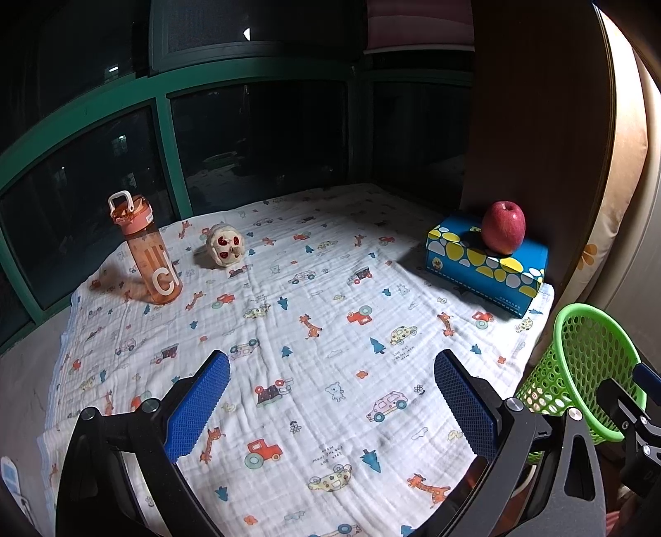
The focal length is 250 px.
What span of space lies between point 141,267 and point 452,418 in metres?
0.550

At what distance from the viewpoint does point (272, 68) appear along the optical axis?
1.651ft

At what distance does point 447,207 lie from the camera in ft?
2.307

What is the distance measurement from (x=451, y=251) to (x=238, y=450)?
1.438 ft

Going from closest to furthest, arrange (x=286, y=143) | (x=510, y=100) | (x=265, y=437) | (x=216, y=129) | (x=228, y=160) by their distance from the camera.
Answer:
(x=265, y=437) < (x=510, y=100) < (x=216, y=129) < (x=228, y=160) < (x=286, y=143)

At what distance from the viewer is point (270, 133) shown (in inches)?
25.17

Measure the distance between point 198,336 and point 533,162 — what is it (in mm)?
689

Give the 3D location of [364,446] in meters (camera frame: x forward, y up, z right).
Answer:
(0.237, -0.184, 0.038)

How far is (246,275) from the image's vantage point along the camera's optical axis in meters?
0.496

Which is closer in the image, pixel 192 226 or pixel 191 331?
pixel 191 331

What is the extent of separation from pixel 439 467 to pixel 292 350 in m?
0.250

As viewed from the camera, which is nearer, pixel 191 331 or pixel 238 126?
pixel 191 331

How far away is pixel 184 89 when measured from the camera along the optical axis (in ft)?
1.348

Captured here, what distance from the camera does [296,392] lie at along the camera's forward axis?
298 millimetres

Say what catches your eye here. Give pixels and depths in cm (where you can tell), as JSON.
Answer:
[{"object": "red apple", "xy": [503, 227], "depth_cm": 32.4}, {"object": "orange water bottle", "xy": [147, 250]}, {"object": "blue box", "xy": [488, 264], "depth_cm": 35.9}]

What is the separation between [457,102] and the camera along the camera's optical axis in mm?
500

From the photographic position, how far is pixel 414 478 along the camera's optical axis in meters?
0.197

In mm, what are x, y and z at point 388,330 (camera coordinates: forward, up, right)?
(372, -74, 88)
